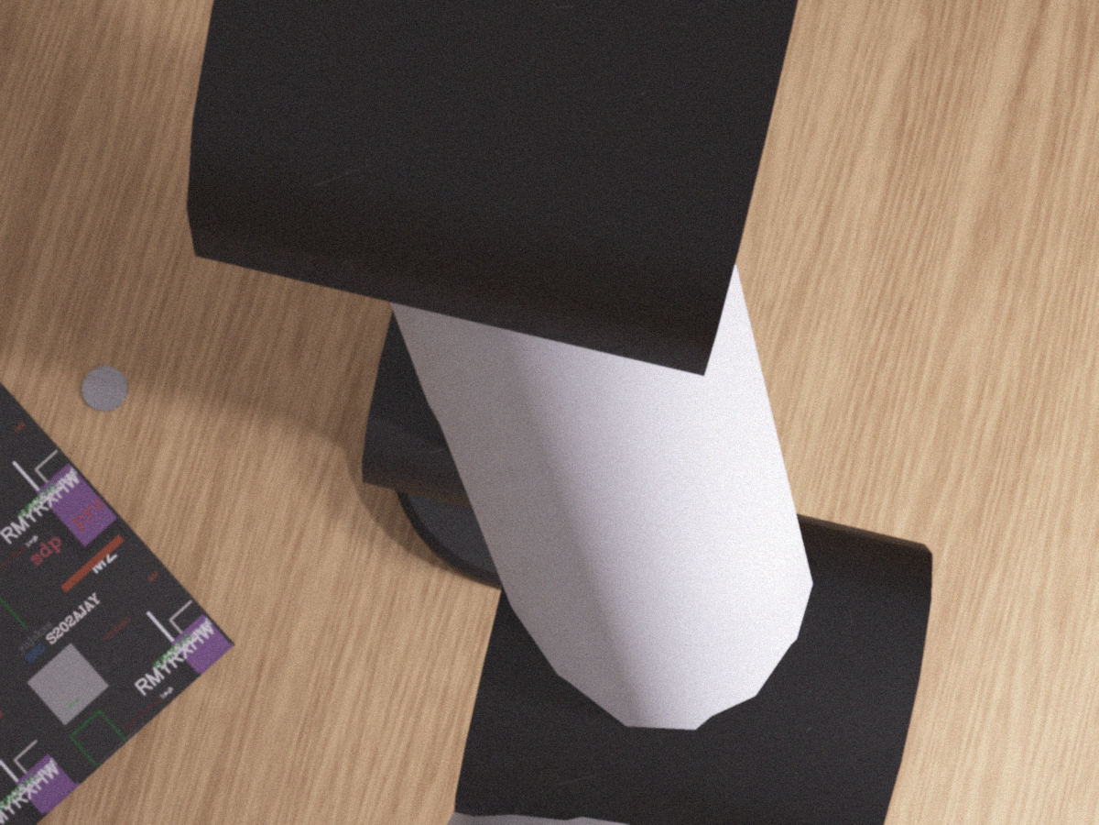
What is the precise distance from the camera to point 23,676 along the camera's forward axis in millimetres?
1006

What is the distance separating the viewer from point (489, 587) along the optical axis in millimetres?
1023

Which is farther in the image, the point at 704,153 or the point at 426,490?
the point at 426,490

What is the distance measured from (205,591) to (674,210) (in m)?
0.630

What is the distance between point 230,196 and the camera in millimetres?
435

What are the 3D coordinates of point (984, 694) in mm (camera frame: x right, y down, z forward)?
(174, 112, 1016)

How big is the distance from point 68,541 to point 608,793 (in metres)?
0.492

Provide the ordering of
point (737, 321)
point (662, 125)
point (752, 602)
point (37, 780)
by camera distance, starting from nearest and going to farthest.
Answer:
point (662, 125) < point (737, 321) < point (752, 602) < point (37, 780)

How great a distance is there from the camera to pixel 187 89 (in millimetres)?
1051

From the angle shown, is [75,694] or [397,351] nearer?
[397,351]

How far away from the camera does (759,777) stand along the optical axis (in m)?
0.560

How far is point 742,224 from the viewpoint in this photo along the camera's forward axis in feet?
1.383

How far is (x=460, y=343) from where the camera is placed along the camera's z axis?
472 mm

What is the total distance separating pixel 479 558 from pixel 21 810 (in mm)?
206

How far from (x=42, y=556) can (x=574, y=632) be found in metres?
0.518

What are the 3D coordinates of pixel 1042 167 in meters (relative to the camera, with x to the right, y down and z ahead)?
(0.202, -0.101, 1.046)

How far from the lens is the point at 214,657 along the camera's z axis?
1.007m

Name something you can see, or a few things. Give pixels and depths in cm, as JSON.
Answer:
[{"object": "coin", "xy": [104, 389], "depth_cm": 103.2}]
